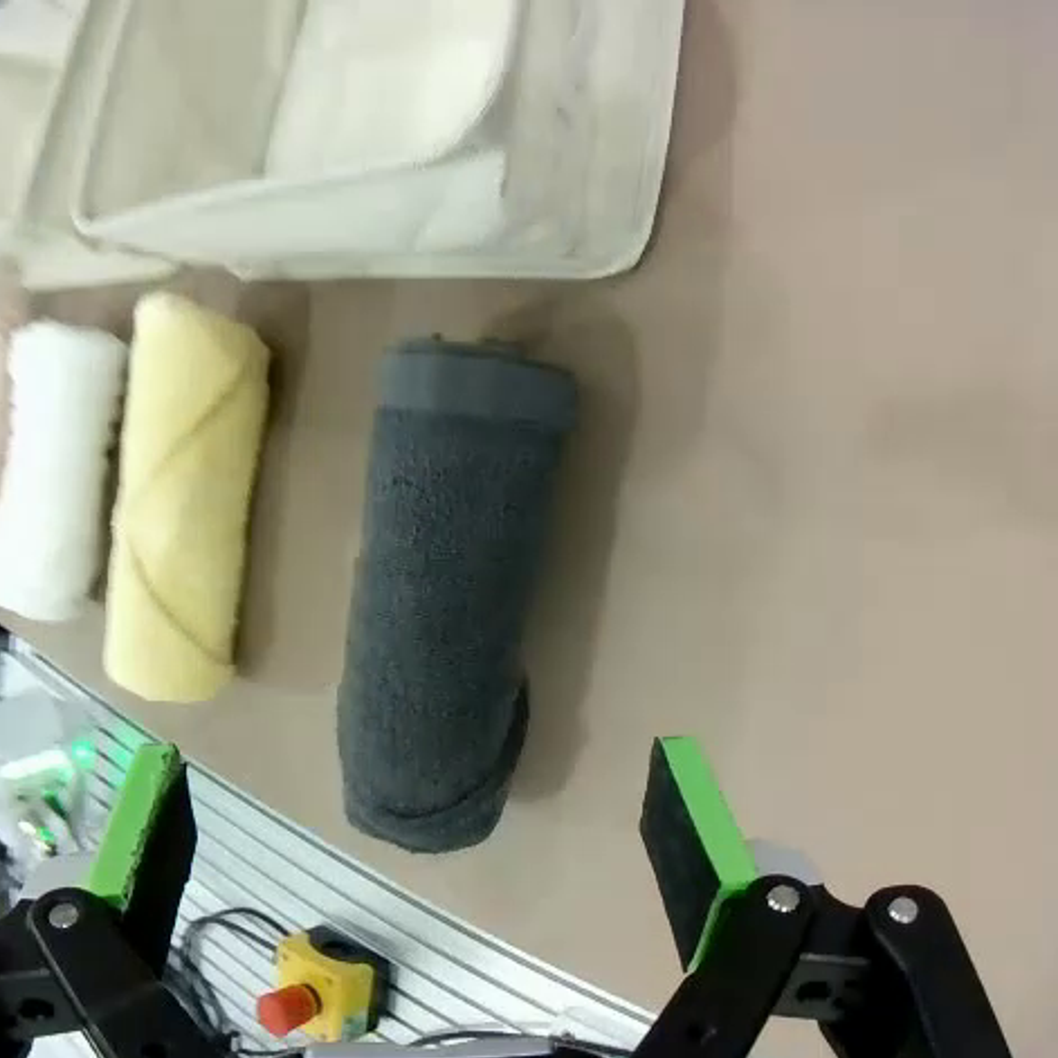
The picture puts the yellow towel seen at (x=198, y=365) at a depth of 40.5 centimetres.
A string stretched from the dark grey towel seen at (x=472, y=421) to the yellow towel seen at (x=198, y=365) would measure 18.7 centimetres.
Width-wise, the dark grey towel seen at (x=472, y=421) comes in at 6.7 centimetres.
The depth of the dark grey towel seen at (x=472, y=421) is 28.8 centimetres.
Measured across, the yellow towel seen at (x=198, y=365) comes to 7.2 centimetres.
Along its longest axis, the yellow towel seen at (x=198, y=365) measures 21.2 centimetres.
